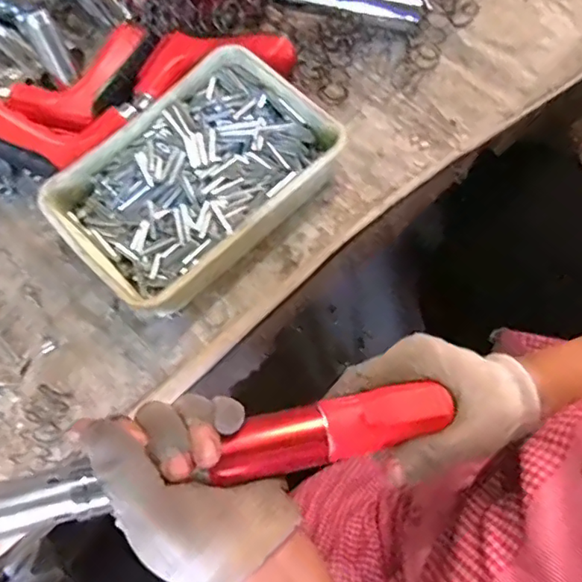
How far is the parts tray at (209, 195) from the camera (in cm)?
41.5
